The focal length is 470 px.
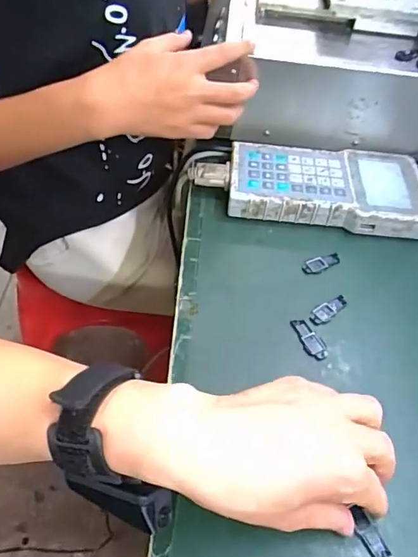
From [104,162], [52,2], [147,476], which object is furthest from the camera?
[104,162]

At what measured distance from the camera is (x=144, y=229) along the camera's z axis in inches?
26.29

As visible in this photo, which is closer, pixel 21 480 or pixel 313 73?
pixel 313 73

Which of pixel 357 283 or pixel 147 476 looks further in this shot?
pixel 357 283

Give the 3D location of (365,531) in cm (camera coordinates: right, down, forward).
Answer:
(9.9, 16.1, 30.3)

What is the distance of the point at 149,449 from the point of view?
245mm

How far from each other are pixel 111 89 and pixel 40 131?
3.10 inches

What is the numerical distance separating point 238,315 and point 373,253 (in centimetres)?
15.1

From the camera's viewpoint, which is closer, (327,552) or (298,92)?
(327,552)

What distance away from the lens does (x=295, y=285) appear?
43.7cm

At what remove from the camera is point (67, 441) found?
0.26 metres

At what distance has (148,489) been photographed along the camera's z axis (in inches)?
10.83

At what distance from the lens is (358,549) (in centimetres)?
29.7

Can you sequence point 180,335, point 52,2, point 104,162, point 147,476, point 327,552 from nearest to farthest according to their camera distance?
1. point 147,476
2. point 327,552
3. point 180,335
4. point 52,2
5. point 104,162

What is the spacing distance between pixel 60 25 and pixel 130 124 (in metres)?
0.13

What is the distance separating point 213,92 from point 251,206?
112 mm

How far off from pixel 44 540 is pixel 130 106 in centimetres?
84.6

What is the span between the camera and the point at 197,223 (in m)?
0.47

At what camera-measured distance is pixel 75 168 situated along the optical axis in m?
0.60

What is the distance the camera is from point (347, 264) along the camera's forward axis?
452 mm

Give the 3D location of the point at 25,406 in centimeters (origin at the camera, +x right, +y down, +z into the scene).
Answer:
(-10.3, 7.2, 27.2)

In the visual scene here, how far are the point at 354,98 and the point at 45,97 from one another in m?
0.30

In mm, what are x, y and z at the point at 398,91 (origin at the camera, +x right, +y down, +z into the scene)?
(193, -191, 474)
